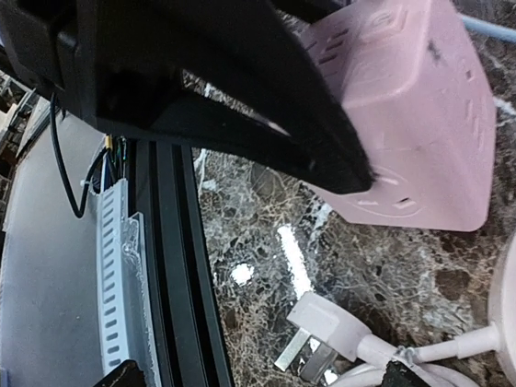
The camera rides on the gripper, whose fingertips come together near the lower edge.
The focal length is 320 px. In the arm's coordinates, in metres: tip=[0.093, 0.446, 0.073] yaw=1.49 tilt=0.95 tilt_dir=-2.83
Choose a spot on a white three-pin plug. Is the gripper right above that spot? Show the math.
White three-pin plug: at (322, 336)
Going straight down, the gripper lands at: (312, 372)
Offset right in the picture ≈ 0.012 m
Offset up in the picture ≈ 0.016 m
Picture right, in the arm's axes = (cos(yaw), sin(yaw)) = (cos(1.49), sin(1.49)) = (0.081, 0.997)
Picture up, in the arm's axes = (-sin(yaw), cos(yaw)) = (-0.997, 0.081)
Move = offset right × picture right + offset up × picture up = 0.012 × (0.081, 0.997) + 0.016 × (-0.997, 0.081) = (-0.015, 0.013) m
New position = tip + move = (0.093, 0.446) + (-0.015, 0.013) = (0.078, 0.459) m
Length of the move = √((-0.015)² + 0.013²) = 0.01985 m
Lined up (within 0.02 m)? 0.01985 < 0.02, so yes
